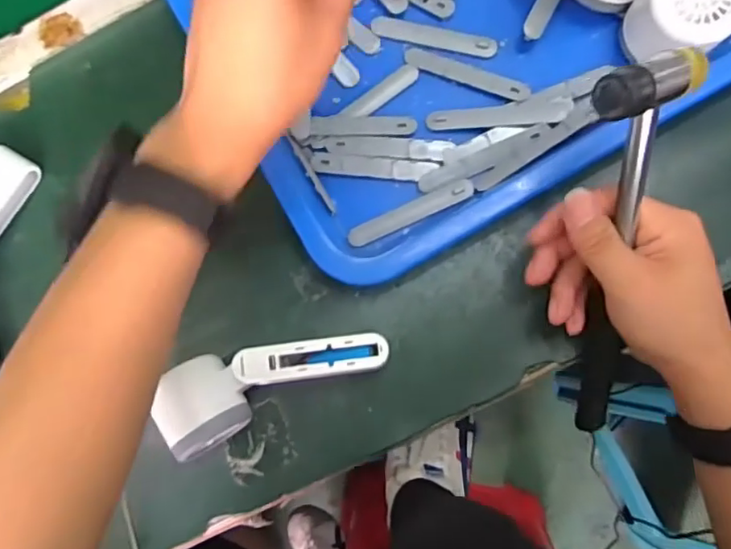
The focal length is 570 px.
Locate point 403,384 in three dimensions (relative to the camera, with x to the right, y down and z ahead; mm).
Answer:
(26, 78, 405)

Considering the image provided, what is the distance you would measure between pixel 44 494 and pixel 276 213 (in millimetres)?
252

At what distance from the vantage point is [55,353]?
0.779 feet

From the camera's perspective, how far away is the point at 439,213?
416 mm

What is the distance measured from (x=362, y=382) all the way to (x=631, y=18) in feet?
1.02

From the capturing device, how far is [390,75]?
0.44 m

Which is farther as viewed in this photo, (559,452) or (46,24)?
(559,452)

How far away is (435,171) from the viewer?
41.9 cm

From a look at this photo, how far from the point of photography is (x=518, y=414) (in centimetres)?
113.5

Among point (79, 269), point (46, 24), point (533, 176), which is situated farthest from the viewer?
point (46, 24)

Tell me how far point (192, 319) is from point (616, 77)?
12.43 inches

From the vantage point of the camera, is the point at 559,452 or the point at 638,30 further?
the point at 559,452

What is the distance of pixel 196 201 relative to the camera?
25.3cm

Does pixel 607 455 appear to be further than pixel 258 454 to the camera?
Yes

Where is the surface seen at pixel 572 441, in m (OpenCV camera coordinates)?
(0.388, 0.318, 1.107)

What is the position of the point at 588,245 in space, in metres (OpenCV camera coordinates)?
(0.124, -0.016, 0.333)

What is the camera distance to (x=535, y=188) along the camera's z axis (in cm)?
40.3

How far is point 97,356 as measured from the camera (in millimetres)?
239

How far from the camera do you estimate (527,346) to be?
0.40m

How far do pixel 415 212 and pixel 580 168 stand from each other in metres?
0.11

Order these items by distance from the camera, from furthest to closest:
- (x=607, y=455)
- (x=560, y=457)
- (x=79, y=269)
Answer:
(x=560, y=457)
(x=607, y=455)
(x=79, y=269)

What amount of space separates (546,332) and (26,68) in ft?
1.55

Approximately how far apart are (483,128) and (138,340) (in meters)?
0.29
